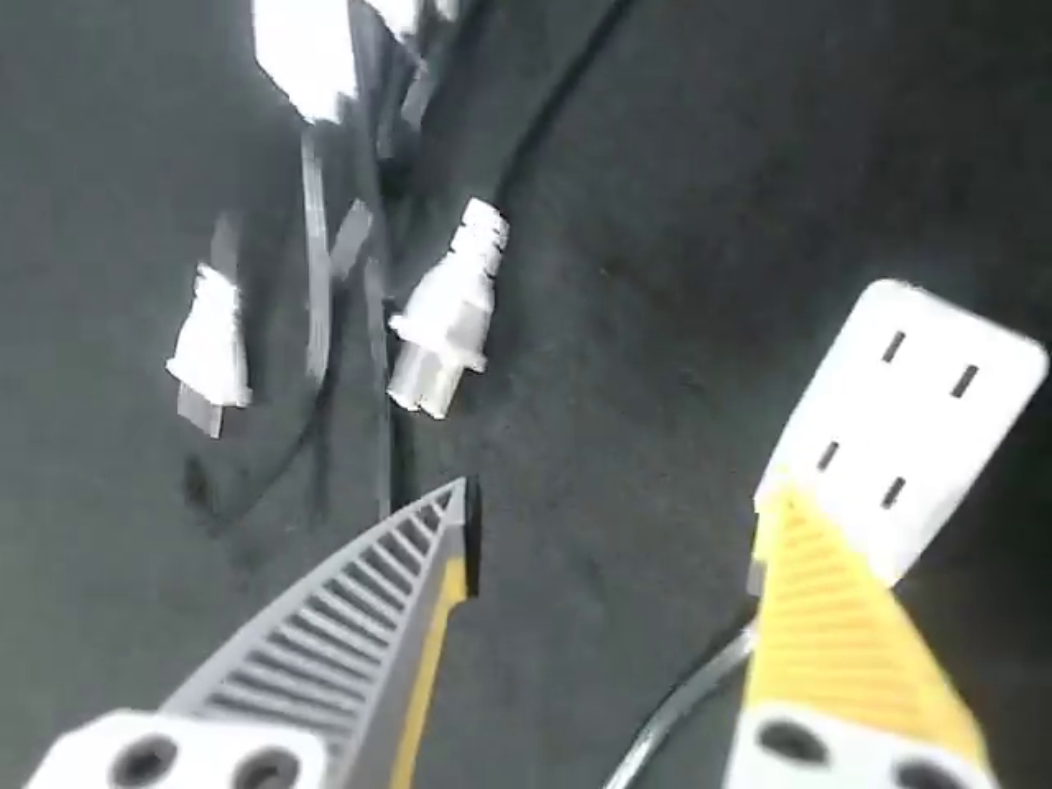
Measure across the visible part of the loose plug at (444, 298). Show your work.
Physical span ≈ 5.9 cm
Endpoints: (425, 413), (457, 227)
Apparent span = √((457 − 425)² + (413 − 227)²) = 189 px
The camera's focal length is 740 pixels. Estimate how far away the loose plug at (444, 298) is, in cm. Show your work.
Distance = focal length × physical span ÷ apparent span = 740 × 5.9 ÷ 189 = 23.1 cm
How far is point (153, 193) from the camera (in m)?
0.347
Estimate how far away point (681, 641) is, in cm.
18.8
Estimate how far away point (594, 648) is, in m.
0.202
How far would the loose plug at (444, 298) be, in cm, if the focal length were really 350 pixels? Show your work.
Distance = focal length × physical span ÷ apparent span = 350 × 5.9 ÷ 189 = 10.9 cm
